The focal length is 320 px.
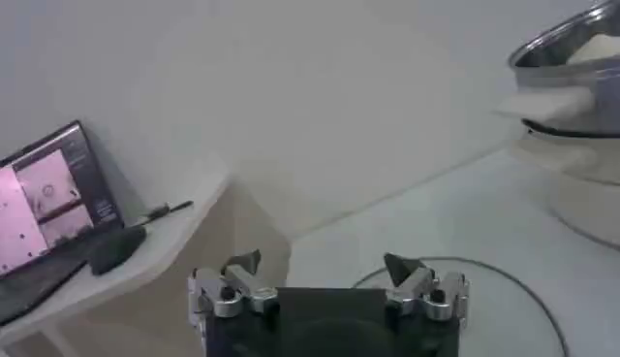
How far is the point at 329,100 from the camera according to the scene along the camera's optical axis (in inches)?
25.33

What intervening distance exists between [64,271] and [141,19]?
46.8 cm

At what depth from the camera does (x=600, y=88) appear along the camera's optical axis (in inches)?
10.84

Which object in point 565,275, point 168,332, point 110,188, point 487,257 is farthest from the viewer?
point 168,332

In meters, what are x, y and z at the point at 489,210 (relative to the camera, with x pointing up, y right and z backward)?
(-0.050, 0.293, -0.513)

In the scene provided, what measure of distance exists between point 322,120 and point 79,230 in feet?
1.83

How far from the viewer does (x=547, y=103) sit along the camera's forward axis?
0.993 ft

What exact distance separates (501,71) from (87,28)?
0.80 metres

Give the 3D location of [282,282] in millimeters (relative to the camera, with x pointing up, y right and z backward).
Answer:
(-256, -63, -787)

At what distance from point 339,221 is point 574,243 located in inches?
16.63

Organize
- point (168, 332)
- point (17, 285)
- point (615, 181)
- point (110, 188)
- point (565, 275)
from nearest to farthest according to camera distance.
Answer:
point (615, 181) → point (565, 275) → point (17, 285) → point (110, 188) → point (168, 332)

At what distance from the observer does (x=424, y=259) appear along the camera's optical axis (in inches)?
19.15

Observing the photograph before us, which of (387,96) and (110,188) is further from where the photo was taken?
(110,188)

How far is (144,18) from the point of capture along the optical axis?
597 millimetres

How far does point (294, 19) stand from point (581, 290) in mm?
578

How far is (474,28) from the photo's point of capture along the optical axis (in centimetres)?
59.1

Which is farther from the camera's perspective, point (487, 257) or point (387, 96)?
point (387, 96)

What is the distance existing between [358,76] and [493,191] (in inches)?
12.73

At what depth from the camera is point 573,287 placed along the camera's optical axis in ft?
1.12

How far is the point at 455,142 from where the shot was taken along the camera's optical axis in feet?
2.19

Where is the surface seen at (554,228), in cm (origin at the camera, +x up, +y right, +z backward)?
(-6.6, 32.6, -41.9)

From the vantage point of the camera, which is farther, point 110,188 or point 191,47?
point 110,188

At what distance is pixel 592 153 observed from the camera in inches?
12.09
